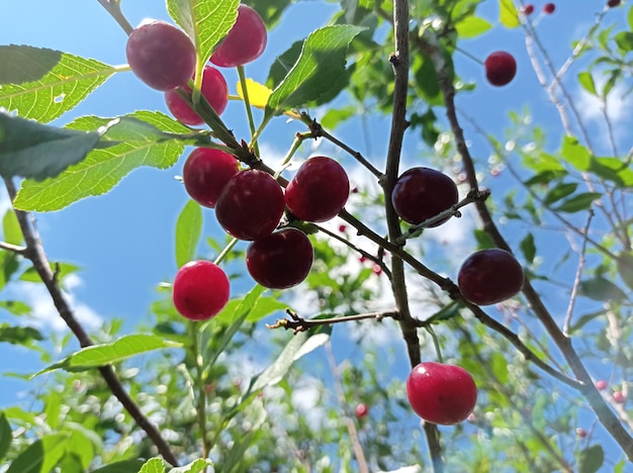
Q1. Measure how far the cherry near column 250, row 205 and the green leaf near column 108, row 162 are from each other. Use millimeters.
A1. 39 mm

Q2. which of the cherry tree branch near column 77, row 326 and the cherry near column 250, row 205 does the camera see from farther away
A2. The cherry tree branch

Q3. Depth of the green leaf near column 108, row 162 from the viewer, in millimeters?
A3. 208 mm

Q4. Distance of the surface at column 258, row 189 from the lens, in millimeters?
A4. 212 mm

